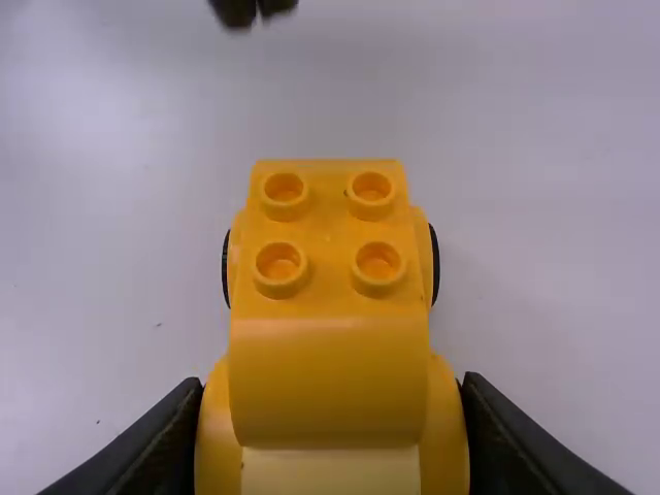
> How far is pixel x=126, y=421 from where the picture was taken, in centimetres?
11.2 cm
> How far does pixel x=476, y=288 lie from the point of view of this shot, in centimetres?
13.1 cm
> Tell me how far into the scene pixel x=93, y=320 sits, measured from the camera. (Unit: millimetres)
131 mm
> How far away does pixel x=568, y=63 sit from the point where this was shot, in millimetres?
202 mm
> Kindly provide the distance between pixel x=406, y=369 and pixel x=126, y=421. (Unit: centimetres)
8.5 cm
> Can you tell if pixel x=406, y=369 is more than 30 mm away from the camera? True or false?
True
